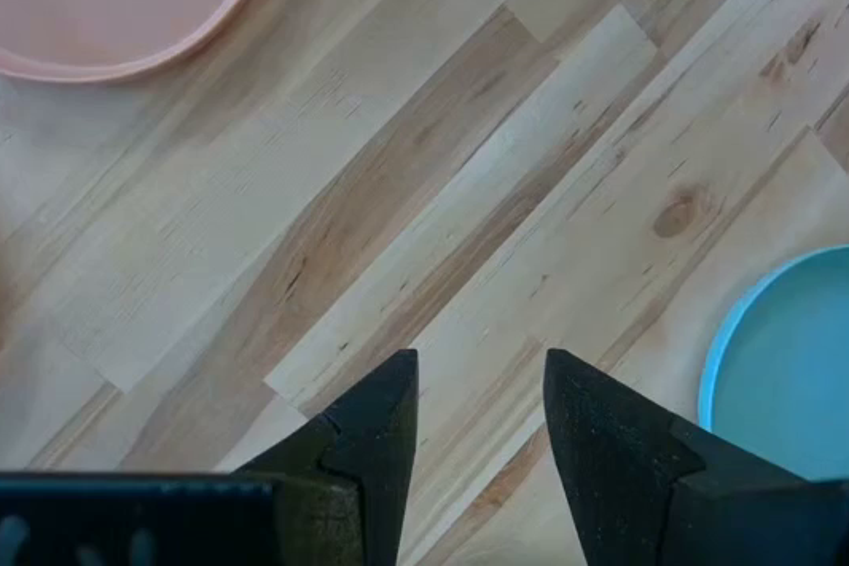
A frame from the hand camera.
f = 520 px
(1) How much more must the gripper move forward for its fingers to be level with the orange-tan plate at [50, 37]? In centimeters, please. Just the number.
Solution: 16.2
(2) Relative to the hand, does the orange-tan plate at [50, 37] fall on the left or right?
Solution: left
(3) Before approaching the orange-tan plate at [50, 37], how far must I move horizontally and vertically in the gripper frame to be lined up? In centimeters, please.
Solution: left: 19.1, then up: 8.2
